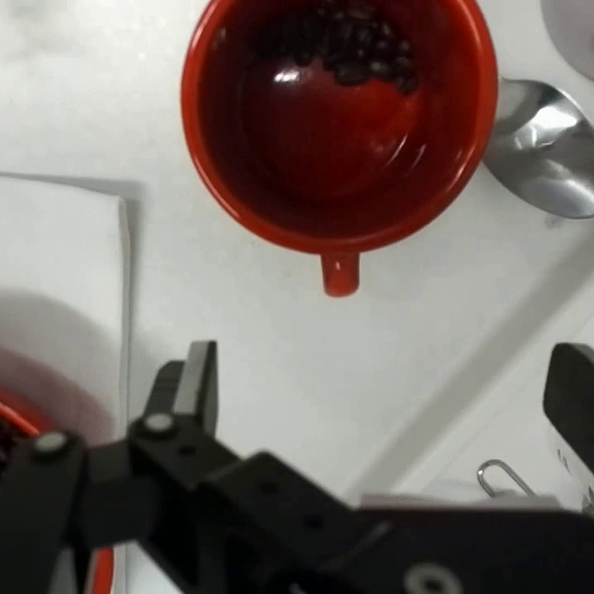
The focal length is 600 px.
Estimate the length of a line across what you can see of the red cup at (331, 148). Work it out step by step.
Actual size ≈ 9.0 cm
Opposite edges: (189, 148), (484, 148)
Size in the image = 484 - 189 = 295 px
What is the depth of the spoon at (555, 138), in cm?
22.2
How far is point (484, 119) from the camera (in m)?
0.179
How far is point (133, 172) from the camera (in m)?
0.268
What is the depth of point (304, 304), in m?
0.279
